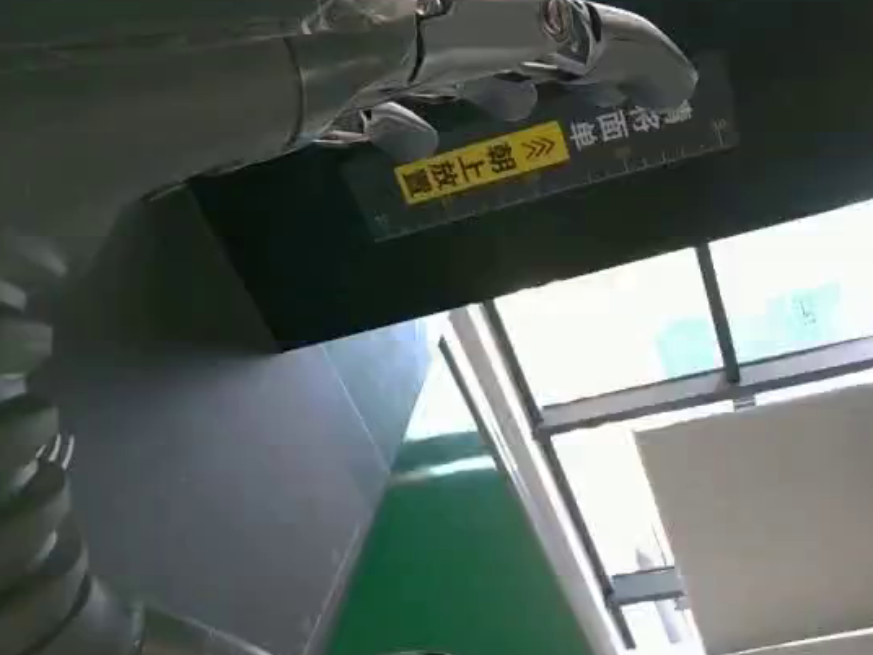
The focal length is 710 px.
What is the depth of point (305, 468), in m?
0.416
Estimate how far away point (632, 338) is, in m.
2.423
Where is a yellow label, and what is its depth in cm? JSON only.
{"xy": [525, 150], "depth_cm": 34.6}
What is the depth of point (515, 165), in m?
0.349
